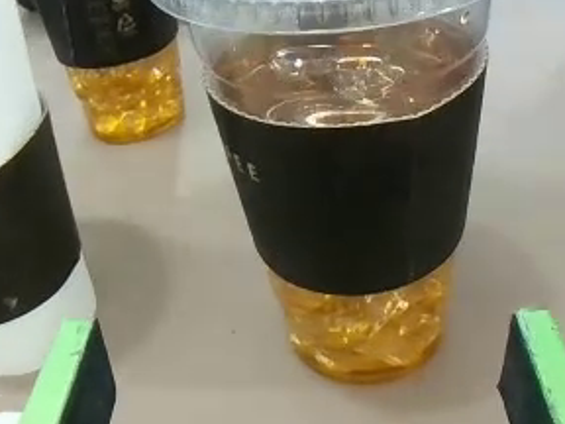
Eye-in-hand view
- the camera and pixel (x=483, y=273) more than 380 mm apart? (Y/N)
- N
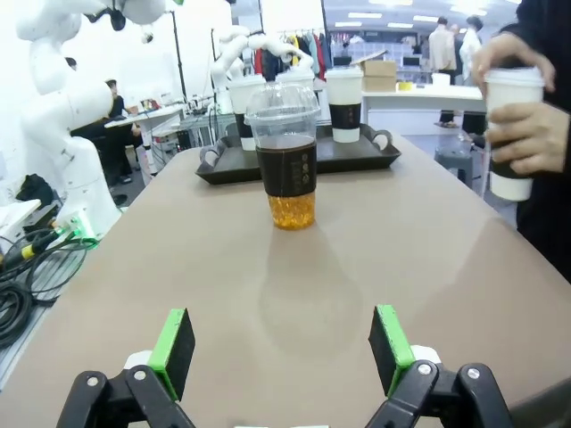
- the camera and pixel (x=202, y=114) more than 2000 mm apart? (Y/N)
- Y
